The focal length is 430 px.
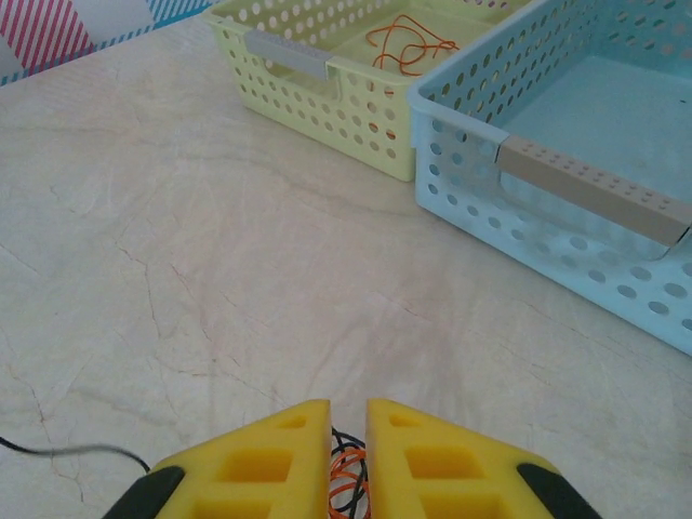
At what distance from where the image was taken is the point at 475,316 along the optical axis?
0.232 metres

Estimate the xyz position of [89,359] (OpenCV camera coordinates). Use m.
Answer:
(-0.140, 0.055, 0.234)

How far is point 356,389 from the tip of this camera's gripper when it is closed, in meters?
0.122

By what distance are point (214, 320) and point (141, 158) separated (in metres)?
0.188

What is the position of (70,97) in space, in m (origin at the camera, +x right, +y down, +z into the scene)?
(-0.278, -0.168, 0.433)

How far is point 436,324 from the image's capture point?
0.757ft

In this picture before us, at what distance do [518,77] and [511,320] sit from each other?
0.193m

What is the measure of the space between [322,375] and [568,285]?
5.61 inches

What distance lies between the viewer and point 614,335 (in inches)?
8.58

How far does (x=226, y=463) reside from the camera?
0.068 metres

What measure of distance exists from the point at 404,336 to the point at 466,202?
3.40 inches

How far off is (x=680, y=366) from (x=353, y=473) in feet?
0.548

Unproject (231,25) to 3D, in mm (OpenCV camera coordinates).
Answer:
(-80, -173, 310)

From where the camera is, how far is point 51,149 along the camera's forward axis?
37.3cm

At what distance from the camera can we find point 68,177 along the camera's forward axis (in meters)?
0.344

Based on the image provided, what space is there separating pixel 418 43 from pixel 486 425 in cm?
38.7

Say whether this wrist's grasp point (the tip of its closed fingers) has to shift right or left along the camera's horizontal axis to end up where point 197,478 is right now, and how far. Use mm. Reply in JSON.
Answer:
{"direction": "left", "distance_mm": 22}

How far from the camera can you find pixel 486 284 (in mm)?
245

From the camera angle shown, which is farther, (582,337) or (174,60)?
(174,60)

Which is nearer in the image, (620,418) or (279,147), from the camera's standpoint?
(620,418)

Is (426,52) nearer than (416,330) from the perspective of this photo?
No

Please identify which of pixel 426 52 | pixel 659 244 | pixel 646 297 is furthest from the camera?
pixel 426 52

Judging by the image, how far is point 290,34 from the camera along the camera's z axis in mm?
398

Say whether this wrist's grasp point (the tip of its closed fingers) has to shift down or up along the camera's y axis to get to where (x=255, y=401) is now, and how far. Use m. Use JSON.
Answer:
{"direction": "down", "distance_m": 0.035}

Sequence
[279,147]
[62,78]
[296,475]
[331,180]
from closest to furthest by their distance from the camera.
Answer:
[296,475]
[331,180]
[279,147]
[62,78]

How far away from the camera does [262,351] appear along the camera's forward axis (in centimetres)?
22.9

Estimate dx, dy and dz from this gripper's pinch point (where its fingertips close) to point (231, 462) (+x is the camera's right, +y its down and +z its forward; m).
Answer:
(-0.019, -0.002, -0.023)
